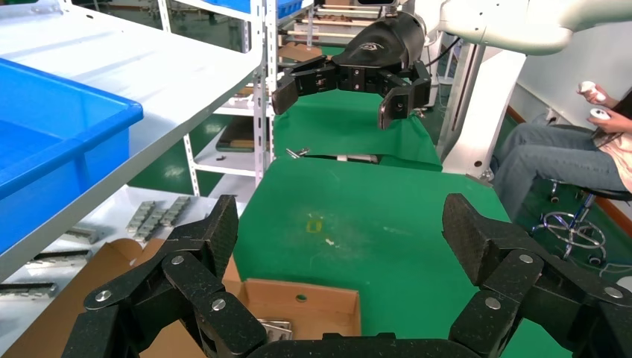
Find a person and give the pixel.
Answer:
(566, 163)

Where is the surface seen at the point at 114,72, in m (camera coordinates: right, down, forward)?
(-0.333, -0.181, 0.528)

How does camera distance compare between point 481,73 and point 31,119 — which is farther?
point 481,73

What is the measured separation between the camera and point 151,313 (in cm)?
9.8

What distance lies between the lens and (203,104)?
487 millimetres

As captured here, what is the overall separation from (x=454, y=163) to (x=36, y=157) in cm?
197.5

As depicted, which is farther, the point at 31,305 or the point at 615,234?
the point at 615,234

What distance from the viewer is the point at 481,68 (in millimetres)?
1623

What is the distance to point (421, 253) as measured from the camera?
63.1 cm

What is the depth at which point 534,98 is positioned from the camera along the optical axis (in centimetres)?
304.4

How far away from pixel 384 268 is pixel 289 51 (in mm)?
1798

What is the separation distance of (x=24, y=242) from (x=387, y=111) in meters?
0.29

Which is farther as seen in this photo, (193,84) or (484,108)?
(484,108)

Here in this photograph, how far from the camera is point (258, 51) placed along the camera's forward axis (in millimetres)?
663

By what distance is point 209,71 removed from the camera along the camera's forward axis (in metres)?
0.60

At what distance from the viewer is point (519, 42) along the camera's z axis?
52.0cm

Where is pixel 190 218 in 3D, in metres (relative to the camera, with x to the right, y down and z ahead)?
(-0.338, 0.096, 0.864)

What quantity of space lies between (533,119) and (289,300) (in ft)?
11.10
